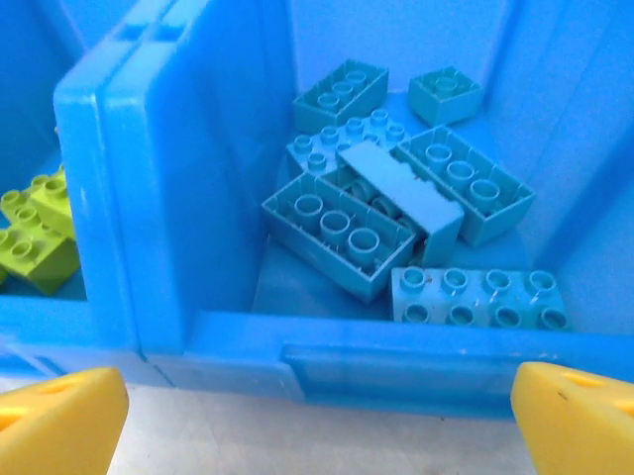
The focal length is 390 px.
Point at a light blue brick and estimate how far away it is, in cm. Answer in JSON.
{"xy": [353, 89], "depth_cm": 24.4}
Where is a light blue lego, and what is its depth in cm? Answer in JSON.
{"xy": [342, 237], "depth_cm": 16.9}
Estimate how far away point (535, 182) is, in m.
0.181
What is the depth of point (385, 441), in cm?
14.0
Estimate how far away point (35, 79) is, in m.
0.236
